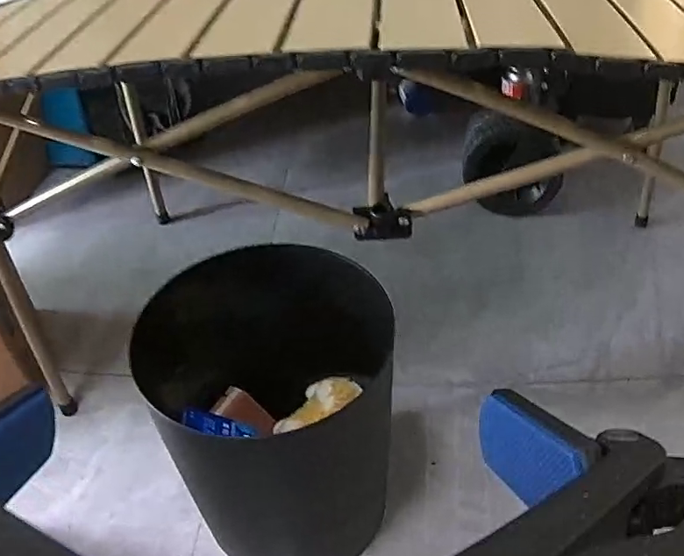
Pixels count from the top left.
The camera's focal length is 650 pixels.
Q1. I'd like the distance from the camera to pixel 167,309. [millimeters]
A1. The depth is 570 millimeters.

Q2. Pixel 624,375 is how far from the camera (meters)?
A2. Maybe 0.784 meters.

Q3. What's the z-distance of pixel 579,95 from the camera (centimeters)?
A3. Looks like 105.0 centimeters.

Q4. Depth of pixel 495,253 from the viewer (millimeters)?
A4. Somewhere near 986 millimeters.

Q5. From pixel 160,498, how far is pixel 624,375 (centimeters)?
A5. Somewhere around 59.2 centimeters.

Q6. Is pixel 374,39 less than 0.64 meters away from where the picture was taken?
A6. Yes.

